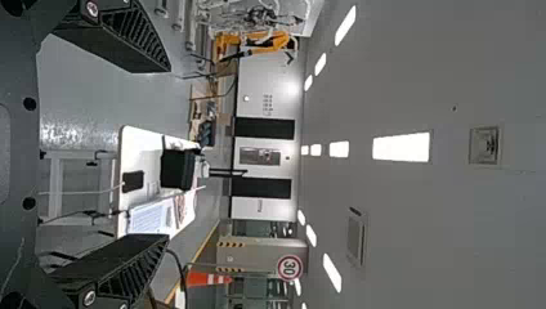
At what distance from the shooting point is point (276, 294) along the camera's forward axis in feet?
32.125

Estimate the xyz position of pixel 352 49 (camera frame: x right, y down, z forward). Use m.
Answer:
(1.314, -1.738, 4.656)

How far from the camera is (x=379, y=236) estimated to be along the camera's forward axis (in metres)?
3.314

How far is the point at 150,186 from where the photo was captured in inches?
50.85

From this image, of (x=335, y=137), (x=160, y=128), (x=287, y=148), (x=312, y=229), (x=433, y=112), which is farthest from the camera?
(x=287, y=148)

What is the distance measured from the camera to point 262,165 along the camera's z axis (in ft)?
30.465

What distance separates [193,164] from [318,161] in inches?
214.48

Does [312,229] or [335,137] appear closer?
[335,137]

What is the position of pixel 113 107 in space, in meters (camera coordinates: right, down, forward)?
(-1.314, -0.376, 2.282)

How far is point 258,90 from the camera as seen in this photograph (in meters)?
9.135

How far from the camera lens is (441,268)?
86.35 inches

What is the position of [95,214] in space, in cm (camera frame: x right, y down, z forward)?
(-74.7, 25.8, 116.4)

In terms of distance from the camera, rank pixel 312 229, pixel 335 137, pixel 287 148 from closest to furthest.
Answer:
1. pixel 335 137
2. pixel 312 229
3. pixel 287 148

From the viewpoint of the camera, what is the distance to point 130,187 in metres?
1.102

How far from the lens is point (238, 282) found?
9.700 m

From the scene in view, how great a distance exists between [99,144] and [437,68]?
280.4 cm

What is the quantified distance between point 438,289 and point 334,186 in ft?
10.272

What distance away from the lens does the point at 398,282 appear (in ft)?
9.270

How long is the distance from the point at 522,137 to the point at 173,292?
4450mm

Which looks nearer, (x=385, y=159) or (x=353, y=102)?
(x=385, y=159)

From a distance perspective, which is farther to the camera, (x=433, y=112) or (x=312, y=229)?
(x=312, y=229)

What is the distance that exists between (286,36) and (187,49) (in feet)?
6.850

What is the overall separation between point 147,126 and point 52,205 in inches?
75.17
